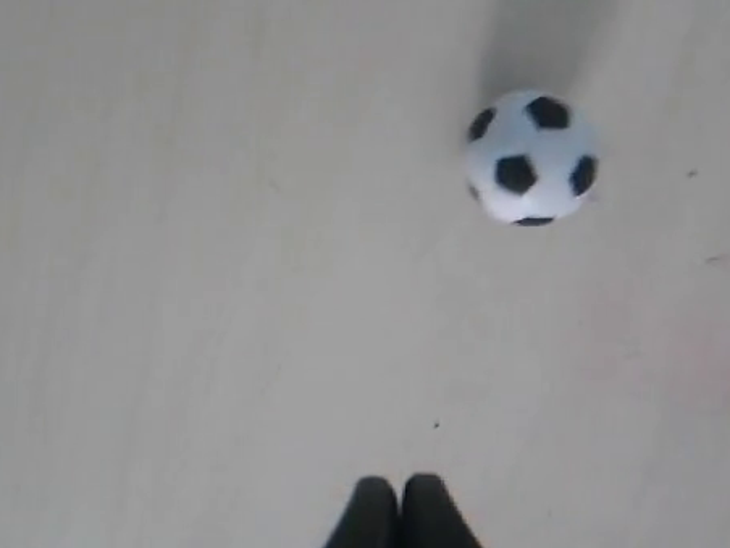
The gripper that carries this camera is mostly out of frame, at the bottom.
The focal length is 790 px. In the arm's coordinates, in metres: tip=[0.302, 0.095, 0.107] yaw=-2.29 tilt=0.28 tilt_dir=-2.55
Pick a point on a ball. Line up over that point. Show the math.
Ball: at (532, 157)
Where the gripper would land: (287, 262)
Gap right in the image ≈ 0.055 m
Gap up in the image ≈ 0.035 m
Image right, in the arm's axes = (cos(yaw), sin(yaw)) = (cos(-2.29), sin(-2.29)) = (-0.659, -0.752)
Image up, in the arm's axes = (-sin(yaw), cos(yaw)) = (0.752, -0.659)
Move = gap right × image right + gap up × image up = 0.055 × (-0.659, -0.752) + 0.035 × (0.752, -0.659) = (-0.010, -0.064) m
Target = tip + move = (0.302, 0.095) + (-0.010, -0.064) = (0.292, 0.031) m
Length of the move = √((-0.010)² + (-0.064)²) = 0.065 m
Lined up to begin with (within 0.02 m)? 0.065 ≥ 0.02, so no
